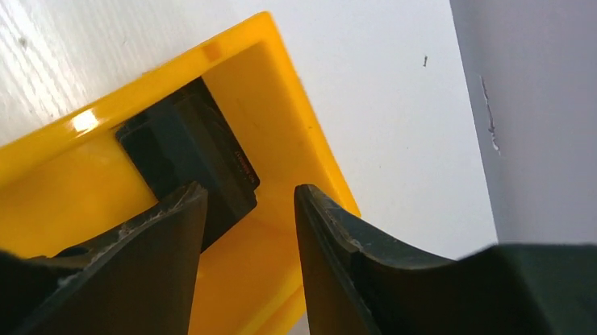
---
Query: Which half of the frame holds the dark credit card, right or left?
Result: left
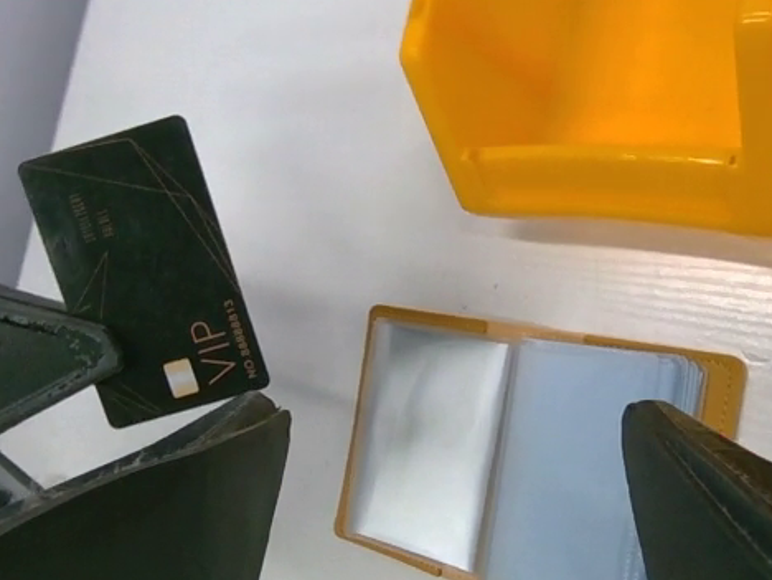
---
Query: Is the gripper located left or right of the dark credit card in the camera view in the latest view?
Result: right
